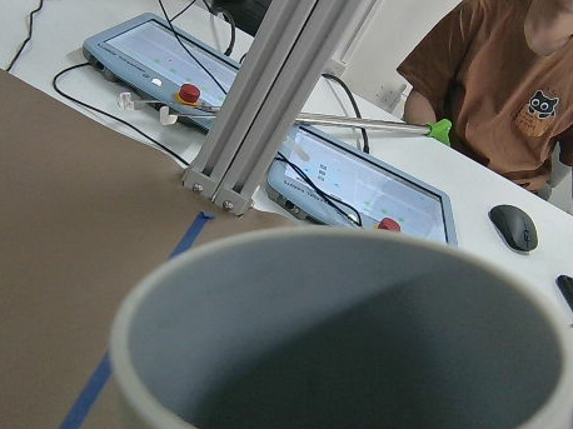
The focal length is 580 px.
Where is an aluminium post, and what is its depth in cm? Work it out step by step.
Position in the image: (287, 34)
Opposite edges: (270, 9), (336, 44)
Size in the image = sqrt((336 - 270)^2 + (44 - 9)^2) = 75 px
Actual size: about 5.8 cm
Distance = focal length * actual size / size in the image = 580 * 5.8 / 75 = 44.9 cm
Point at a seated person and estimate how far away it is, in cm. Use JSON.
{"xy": [523, 95], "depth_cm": 144.5}
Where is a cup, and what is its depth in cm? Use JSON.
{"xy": [348, 358], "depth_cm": 14.9}
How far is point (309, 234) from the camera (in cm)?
14.1
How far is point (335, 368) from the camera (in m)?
0.150
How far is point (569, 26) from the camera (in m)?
1.373
